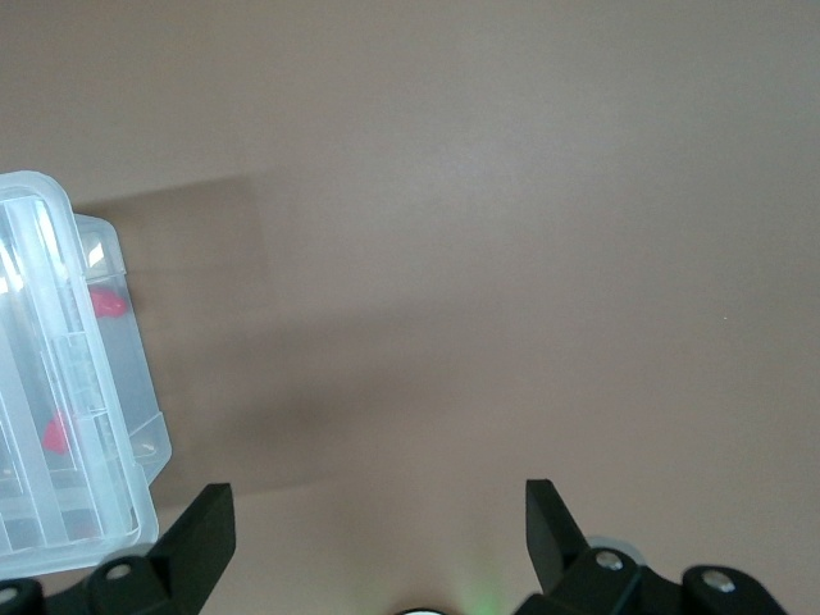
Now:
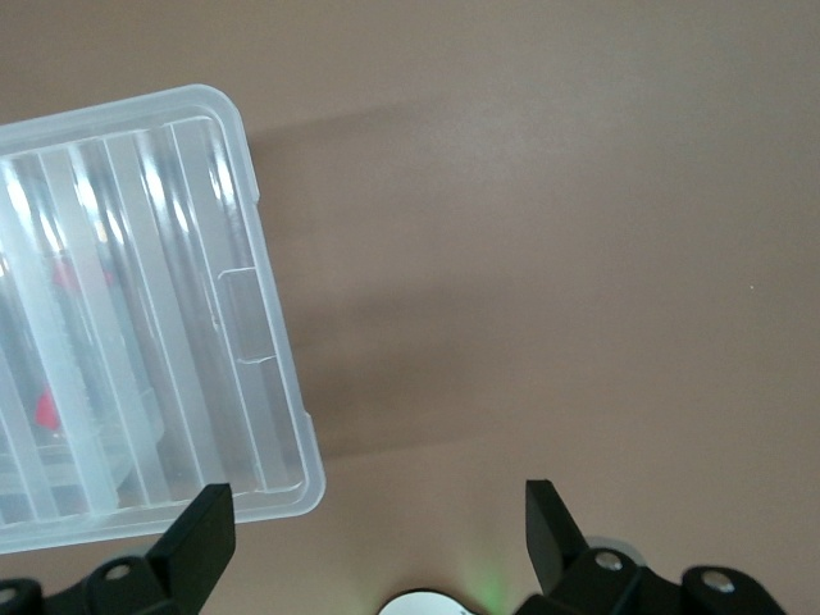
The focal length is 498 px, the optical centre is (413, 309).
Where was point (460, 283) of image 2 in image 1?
[455, 312]
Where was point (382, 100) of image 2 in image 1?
[383, 143]
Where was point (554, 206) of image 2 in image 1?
[541, 241]
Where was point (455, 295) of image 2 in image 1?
[451, 323]
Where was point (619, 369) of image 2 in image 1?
[602, 391]
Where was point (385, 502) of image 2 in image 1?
[383, 523]
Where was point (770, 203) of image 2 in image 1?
[732, 238]
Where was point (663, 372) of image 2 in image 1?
[642, 393]
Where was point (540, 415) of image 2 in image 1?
[530, 435]
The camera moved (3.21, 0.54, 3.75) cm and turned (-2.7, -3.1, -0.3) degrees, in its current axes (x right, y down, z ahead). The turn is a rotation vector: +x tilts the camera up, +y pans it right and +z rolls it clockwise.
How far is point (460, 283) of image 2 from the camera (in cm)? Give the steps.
Match in image 1: (455, 312)
Lens distortion: small
With the camera's turn undone = (455, 312) rotated by (2.7, 3.1, 0.3) degrees = (482, 289)
Parallax in x = 482 − 460 = 22 px
Pixels from centre = 482 − 413 = 69 px
Depth = (focal length × move right − pixels from centre × move ahead) / parallax = (498 × 3.21 − 69 × 3.75) / 22 = (1598.58 − 258.75) / 22 = 1339.83 / 22 = 60.9 cm
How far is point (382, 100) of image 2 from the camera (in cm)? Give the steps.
Match in image 1: (383, 143)
Lens distortion: small
With the camera's turn undone = (383, 143) rotated by (2.7, 3.1, 0.3) degrees = (411, 117)
Parallax in x = 411 − 382 = 29 px
Pixels from centre = 411 − 413 = -2 px
Depth = (focal length × move right − pixels from centre × move ahead) / parallax = (498 × 3.21 − (-2) × 3.75) / 29 = (1598.58 − (-7.5)) / 29 = 1606.08 / 29 = 55.4 cm
